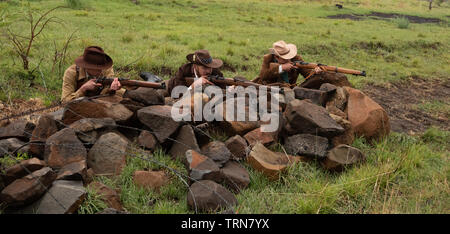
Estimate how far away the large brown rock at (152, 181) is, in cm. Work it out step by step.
Edges: (132, 179), (168, 180)
Actual size ≈ 35.9 cm
Size in the image = √((168 - 132)² + (180 - 179)²) = 36 px
Focal length ≈ 380 px
Depth = focal length · actual size / size in the image = 380 · 35.9 / 36 = 378.9 cm
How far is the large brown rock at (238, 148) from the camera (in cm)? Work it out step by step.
Edges: (230, 137), (244, 158)
Actual size ≈ 29.6 cm
Size in the image = √((244 - 230)² + (158 - 137)²) = 25 px
Depth = focal length · actual size / size in the image = 380 · 29.6 / 25 = 449.9 cm
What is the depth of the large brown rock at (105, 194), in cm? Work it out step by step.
Edges: (92, 181), (122, 210)
Actual size ≈ 37.3 cm
Size in the image = √((122 - 92)² + (210 - 181)²) = 42 px
Depth = focal length · actual size / size in the image = 380 · 37.3 / 42 = 337.5 cm
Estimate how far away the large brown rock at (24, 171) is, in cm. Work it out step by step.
Edges: (4, 179), (43, 161)
Actual size ≈ 37.0 cm
Size in the image = √((43 - 4)² + (179 - 161)²) = 43 px
Depth = focal length · actual size / size in the image = 380 · 37.0 / 43 = 327.0 cm
